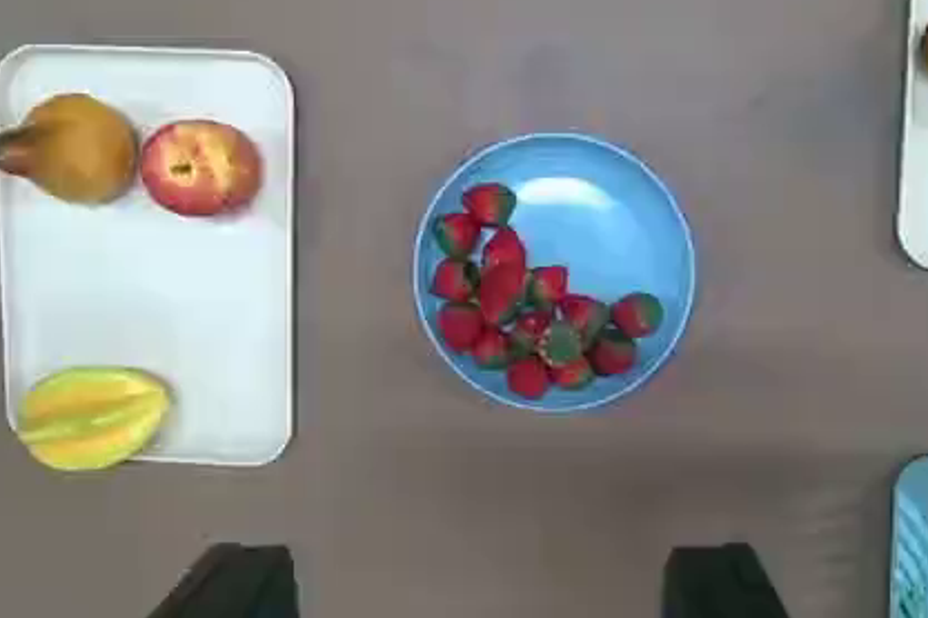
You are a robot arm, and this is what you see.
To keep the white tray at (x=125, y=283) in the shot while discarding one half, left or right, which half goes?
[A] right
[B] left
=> A
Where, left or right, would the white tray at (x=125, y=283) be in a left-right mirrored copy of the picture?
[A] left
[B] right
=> B
